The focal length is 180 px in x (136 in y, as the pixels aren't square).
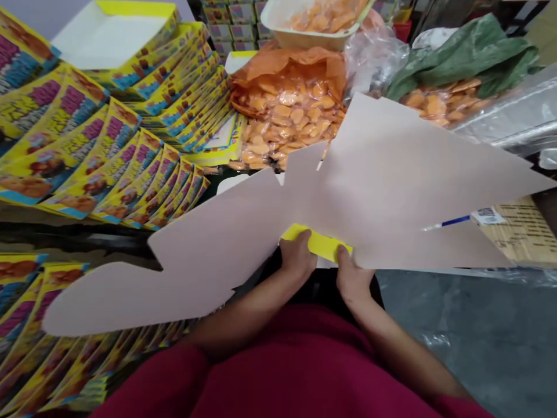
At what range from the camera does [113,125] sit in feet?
0.874

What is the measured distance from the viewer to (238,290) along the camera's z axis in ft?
1.033

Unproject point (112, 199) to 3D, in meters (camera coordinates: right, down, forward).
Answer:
(-0.241, -0.019, 0.297)

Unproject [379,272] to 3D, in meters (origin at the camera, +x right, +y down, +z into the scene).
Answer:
(0.549, 0.452, 0.952)

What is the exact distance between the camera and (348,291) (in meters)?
0.284

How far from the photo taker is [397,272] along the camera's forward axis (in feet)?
3.095

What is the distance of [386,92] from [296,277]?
539 millimetres

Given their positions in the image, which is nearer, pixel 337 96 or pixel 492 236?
pixel 492 236

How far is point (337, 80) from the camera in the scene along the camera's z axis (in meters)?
0.403

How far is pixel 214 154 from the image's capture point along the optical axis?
51.8cm

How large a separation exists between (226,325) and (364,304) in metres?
0.210

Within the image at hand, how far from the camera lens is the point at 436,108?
370 millimetres

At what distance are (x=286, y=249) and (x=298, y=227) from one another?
0.059m

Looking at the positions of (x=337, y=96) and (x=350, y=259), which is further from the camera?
(x=337, y=96)

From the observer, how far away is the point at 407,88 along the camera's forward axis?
389 mm

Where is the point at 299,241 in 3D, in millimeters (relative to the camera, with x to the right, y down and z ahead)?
(38, 75, 317)

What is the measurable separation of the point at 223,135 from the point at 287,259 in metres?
0.510

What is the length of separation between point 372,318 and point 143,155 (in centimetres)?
49.1

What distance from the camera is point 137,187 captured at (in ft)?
1.059

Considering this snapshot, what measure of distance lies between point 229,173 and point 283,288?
16.46 inches
